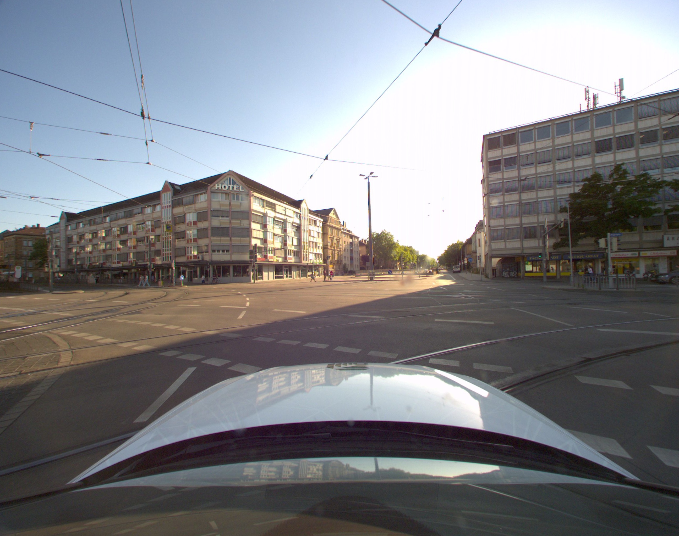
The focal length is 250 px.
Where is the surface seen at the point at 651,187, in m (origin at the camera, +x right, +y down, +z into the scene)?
(28.82, -7.32, 23.79)

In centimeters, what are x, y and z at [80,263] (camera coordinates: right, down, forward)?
(-6773, -79, 6519)

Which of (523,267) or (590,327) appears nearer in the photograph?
(590,327)

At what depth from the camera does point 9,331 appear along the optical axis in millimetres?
7195

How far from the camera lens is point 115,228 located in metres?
57.2

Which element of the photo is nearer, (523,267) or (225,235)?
(523,267)

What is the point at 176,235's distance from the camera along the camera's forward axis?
4765 cm

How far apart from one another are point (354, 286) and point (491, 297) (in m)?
12.7

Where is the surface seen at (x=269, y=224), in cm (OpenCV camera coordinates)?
(-1490, -830, 5053)

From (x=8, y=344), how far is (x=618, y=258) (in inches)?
1777

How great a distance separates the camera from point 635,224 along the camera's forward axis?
92.2 feet

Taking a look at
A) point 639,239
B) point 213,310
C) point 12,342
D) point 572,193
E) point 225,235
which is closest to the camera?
point 12,342

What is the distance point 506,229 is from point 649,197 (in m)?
12.4

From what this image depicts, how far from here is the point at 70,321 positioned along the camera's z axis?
8.67 metres

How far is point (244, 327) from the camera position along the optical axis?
7165 mm

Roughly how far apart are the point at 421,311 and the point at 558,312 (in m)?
4.17

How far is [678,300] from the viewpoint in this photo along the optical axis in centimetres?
1046

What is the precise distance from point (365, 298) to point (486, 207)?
3423 centimetres

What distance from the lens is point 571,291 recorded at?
1497 centimetres

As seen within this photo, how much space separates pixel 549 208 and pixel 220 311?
38221 millimetres

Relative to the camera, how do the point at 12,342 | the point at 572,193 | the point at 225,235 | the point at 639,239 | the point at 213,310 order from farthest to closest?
1. the point at 225,235
2. the point at 639,239
3. the point at 572,193
4. the point at 213,310
5. the point at 12,342

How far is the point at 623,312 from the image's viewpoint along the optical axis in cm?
780

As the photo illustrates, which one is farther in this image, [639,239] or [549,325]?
[639,239]
